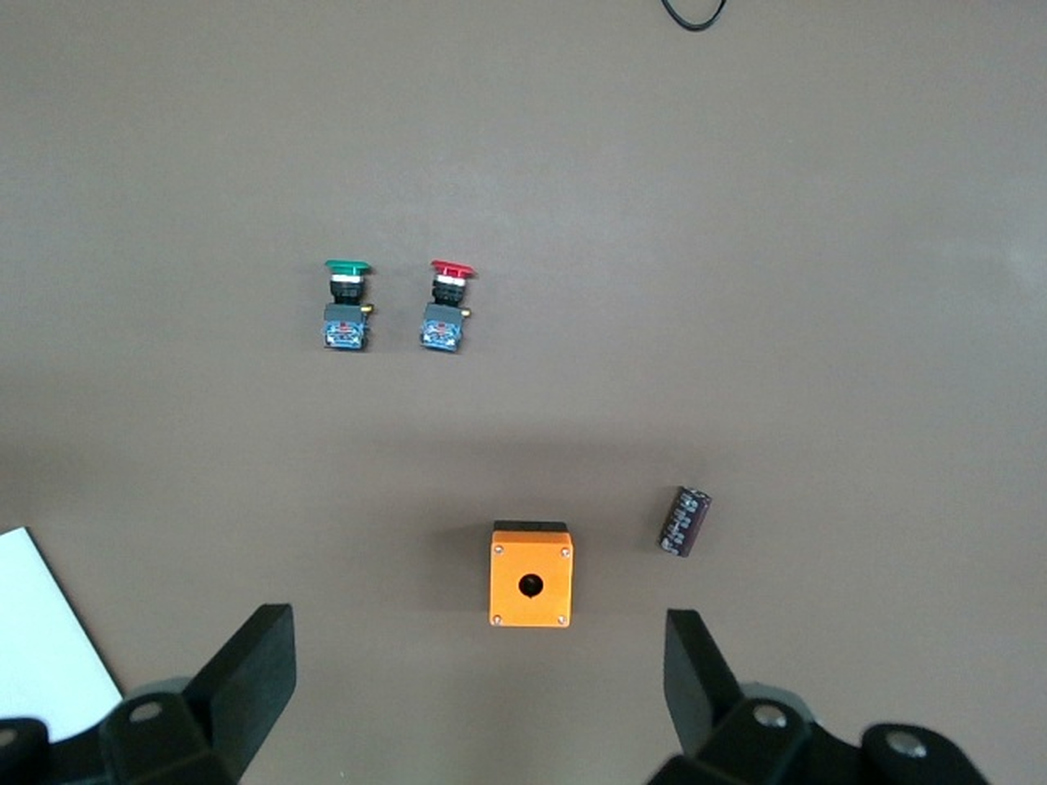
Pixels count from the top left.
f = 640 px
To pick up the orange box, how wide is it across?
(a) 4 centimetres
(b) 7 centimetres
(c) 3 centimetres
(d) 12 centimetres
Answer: (b) 7 centimetres
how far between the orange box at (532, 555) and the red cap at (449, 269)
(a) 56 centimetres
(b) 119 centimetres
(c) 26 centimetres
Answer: (c) 26 centimetres
